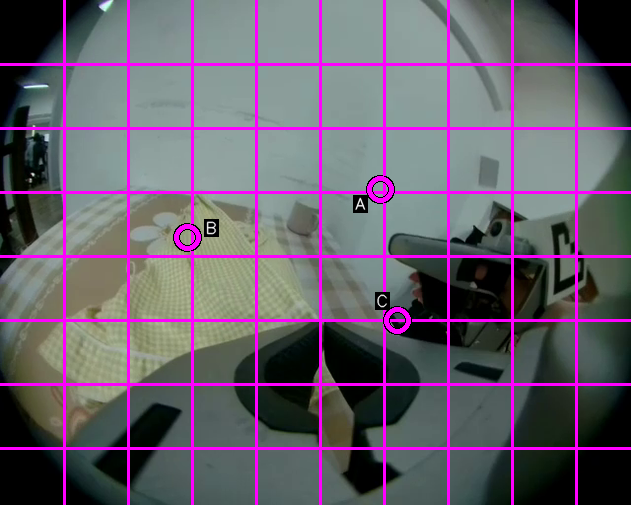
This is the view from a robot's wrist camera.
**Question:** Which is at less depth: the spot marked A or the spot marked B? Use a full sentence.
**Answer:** Of the spot marked B and the spot marked A, the one nearer the lens is the spot marked B.

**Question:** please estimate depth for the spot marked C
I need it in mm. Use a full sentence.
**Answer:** From the viewpoint of this photo, the spot marked C is 1272 millimeters away.

